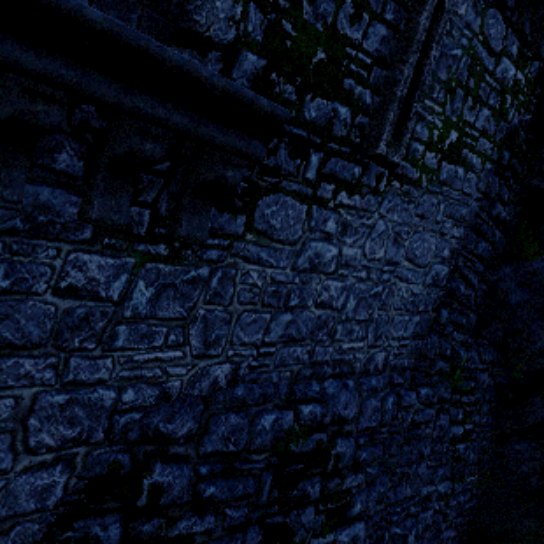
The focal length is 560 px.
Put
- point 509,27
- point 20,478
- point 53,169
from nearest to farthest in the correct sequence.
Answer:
point 53,169 < point 20,478 < point 509,27

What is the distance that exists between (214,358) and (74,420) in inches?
61.4

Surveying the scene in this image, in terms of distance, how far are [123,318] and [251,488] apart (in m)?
2.75

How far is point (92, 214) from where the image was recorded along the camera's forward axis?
162 inches

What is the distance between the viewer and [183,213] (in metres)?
4.80

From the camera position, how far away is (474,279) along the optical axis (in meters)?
10.3

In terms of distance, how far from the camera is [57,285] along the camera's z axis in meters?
4.41

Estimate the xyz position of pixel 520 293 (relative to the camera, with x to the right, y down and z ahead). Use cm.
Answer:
(497, 39, 1130)

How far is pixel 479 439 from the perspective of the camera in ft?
39.2

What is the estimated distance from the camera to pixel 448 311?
994cm

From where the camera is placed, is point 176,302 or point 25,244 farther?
point 176,302

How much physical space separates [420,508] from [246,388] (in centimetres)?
569

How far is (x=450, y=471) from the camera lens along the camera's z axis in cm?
1118

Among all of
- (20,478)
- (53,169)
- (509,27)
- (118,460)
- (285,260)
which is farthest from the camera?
(509,27)

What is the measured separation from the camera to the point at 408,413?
9.61 meters

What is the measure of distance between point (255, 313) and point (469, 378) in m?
6.30

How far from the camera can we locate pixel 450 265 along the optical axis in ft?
32.2

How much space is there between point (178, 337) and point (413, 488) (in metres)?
6.51

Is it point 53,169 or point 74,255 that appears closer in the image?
point 53,169

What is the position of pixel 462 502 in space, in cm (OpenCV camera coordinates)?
(376, 447, 1169)

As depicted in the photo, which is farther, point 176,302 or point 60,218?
point 176,302

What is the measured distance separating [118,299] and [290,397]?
3056 mm

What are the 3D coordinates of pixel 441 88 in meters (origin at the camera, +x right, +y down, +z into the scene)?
(2.40, -2.62, 7.66)
